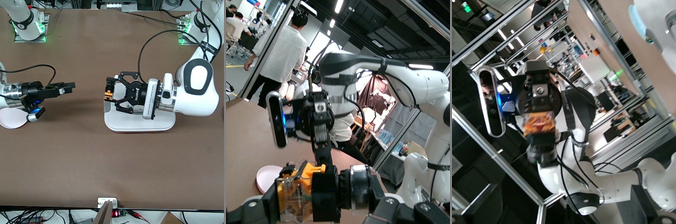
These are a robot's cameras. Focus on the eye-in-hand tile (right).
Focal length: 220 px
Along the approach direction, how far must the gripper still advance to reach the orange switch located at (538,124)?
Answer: approx. 17.4 cm
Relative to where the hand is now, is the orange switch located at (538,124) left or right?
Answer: left
